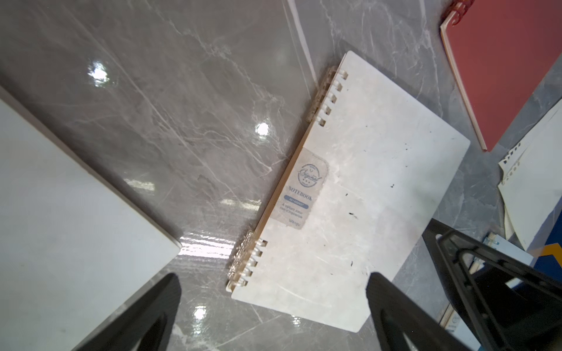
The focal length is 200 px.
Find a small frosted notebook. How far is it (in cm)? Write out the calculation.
Pixel: (369, 173)
Endpoints: (294, 315), (406, 93)
Apparent size = √((406 - 294)² + (315 - 93)²) = 249 px
Physical size ≈ 22.7 cm
Depth = focal length × physical size / apparent size = 200 × 22.7 / 249 = 18.2 cm
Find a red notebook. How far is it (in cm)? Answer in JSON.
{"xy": [502, 37], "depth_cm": 22.4}
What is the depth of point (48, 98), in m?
0.110
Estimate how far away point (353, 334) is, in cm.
25.8
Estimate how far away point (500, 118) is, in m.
0.257
